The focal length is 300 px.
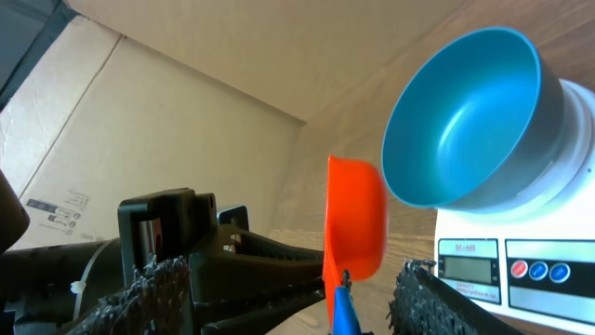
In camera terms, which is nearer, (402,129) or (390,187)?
(390,187)

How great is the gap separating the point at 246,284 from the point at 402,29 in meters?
0.57

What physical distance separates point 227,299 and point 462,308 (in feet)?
0.32

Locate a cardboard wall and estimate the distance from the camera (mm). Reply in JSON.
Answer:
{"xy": [186, 111], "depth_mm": 1005}

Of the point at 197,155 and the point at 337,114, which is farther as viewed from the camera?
the point at 197,155

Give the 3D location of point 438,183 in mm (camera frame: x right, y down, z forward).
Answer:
(155, 19, 326)

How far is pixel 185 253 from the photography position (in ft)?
0.45

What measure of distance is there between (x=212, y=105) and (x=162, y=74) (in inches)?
7.50

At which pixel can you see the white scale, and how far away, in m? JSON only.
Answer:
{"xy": [521, 270], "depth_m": 0.247}

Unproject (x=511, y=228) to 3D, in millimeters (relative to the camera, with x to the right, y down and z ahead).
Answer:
(190, 55, 262)

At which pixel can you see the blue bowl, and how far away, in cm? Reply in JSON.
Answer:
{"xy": [461, 117], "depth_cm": 32.8}

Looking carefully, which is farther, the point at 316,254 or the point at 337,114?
the point at 337,114

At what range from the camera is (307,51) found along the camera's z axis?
69.5 cm

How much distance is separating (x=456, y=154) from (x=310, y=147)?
612mm

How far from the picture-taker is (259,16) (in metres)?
0.63

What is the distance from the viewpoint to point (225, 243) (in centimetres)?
15.4

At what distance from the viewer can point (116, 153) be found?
946 mm

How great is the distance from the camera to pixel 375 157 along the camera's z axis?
21.92 inches

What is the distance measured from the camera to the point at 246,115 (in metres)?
1.05

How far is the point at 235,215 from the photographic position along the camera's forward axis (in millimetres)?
240

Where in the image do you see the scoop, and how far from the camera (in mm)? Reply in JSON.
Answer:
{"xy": [358, 219], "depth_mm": 133}
